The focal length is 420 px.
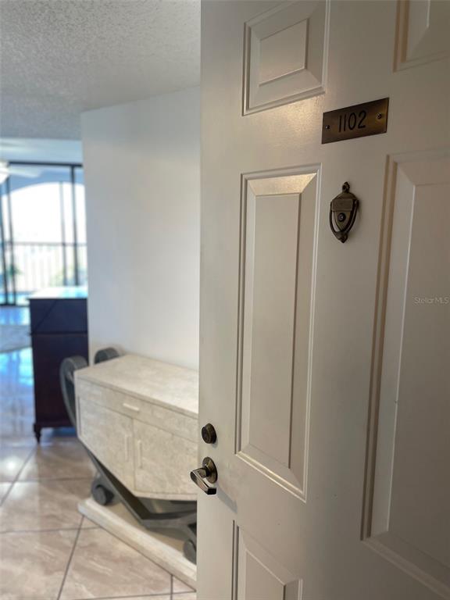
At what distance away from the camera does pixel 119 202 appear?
2496 millimetres

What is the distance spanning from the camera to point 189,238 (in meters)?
2.21

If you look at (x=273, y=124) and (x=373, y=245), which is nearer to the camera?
(x=373, y=245)

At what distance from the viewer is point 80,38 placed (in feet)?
5.04

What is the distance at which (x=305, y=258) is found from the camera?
774 mm

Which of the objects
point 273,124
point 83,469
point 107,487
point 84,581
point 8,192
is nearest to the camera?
point 273,124

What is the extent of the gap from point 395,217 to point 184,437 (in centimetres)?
143

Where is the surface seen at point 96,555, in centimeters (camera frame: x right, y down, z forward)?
(-64, 126, 207)

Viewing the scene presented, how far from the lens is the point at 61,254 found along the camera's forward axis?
23.6 feet

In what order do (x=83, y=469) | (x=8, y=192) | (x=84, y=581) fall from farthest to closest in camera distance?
(x=8, y=192)
(x=83, y=469)
(x=84, y=581)

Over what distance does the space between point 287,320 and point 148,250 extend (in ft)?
5.59

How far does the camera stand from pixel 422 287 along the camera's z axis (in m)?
0.61

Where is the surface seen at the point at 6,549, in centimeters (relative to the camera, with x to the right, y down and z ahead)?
(-109, 125, 209)

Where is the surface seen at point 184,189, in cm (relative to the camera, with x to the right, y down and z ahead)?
(-21, -58, 218)

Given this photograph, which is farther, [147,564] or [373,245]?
[147,564]

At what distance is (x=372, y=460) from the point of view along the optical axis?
698 mm

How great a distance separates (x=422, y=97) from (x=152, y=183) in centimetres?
189

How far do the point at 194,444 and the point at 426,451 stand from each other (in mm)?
1281

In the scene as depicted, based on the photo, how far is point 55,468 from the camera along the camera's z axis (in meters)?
2.79

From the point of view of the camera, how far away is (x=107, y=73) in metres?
1.88

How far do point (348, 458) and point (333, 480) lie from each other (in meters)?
0.06

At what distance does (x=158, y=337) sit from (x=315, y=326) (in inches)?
69.2
